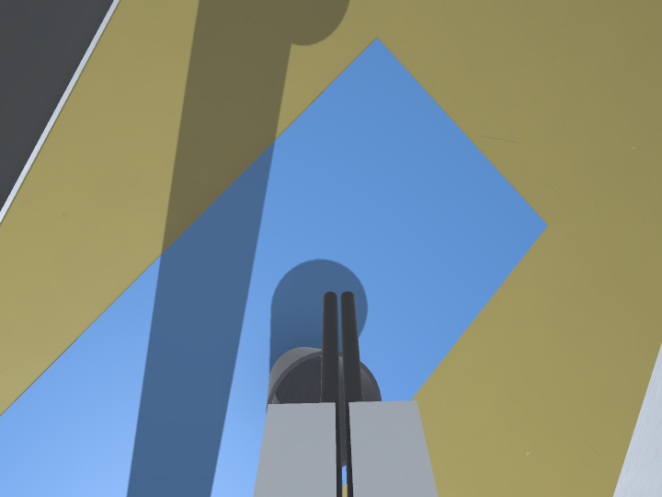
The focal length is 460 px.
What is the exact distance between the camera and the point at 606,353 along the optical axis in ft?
1.474

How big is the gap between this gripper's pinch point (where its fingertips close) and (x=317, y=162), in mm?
252

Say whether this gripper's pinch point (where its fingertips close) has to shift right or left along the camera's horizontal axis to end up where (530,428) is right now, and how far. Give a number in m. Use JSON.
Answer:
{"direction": "right", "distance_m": 0.183}

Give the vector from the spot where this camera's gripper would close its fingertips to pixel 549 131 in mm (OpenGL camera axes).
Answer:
(208, 131, -296)

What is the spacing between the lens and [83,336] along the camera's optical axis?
12.98 inches

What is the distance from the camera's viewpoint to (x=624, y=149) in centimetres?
46.2

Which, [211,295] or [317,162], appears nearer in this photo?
[211,295]

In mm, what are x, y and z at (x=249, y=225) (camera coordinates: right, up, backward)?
(-65, 18, -362)

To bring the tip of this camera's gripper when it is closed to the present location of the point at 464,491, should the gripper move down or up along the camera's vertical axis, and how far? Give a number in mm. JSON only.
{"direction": "down", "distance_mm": 198}

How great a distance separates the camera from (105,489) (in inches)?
13.02

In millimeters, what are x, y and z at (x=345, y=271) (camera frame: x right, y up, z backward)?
(12, -20, -381)

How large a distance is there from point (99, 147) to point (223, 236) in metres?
0.111

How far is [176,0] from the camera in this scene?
354 millimetres

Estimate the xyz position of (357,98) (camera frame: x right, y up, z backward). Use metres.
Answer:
(0.022, 0.127, -0.388)

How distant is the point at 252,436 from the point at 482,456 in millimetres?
209

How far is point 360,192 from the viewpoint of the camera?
1.269 ft

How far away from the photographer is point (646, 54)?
0.472 metres

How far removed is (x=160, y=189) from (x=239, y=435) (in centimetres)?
20.0

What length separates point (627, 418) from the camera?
0.454 metres

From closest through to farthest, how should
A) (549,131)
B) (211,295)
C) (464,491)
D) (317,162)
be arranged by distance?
(211,295) → (317,162) → (464,491) → (549,131)

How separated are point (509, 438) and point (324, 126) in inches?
12.87

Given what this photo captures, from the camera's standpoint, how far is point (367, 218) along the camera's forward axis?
1.272 ft

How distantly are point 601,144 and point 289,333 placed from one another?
360 mm

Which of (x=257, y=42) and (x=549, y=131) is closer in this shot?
(x=257, y=42)

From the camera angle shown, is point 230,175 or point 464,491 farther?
point 464,491

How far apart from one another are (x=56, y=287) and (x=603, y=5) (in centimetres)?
56.2

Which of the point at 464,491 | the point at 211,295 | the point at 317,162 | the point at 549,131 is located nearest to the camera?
the point at 211,295
